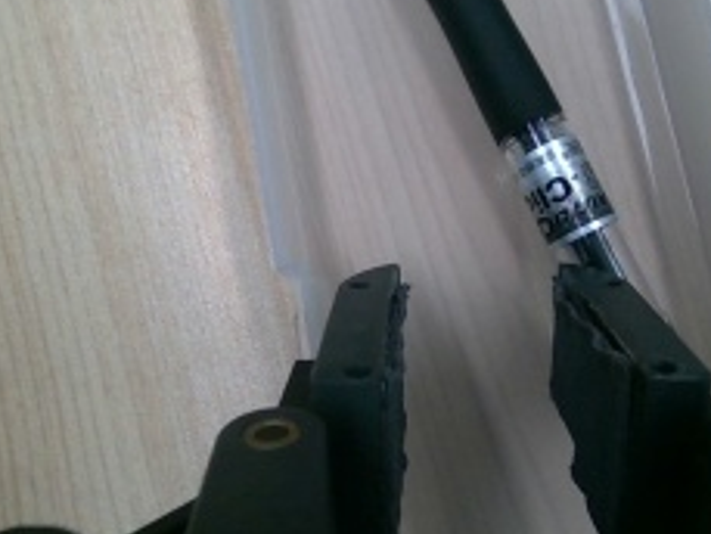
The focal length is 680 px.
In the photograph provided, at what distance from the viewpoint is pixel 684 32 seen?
0.12 m

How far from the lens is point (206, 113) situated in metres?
0.12

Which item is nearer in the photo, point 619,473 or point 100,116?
point 619,473

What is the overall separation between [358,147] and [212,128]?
0.084 ft

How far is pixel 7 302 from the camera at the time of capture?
120 mm

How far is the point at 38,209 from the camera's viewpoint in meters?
0.12

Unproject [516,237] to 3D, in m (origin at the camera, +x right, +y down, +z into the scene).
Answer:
(0.028, -0.005, 0.114)

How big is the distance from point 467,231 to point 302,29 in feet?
0.15

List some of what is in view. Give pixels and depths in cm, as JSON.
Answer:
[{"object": "black pen", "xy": [495, 48], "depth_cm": 9.1}]

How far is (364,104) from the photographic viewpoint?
119 mm

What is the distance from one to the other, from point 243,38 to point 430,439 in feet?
0.25

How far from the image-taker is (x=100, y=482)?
11.5 cm

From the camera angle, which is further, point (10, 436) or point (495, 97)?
point (10, 436)

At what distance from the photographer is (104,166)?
12.2 centimetres

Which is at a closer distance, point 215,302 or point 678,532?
point 678,532

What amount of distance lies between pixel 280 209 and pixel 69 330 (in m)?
0.04

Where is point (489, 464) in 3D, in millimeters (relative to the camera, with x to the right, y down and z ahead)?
(22, 33, 110)

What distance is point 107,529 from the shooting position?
0.375 ft
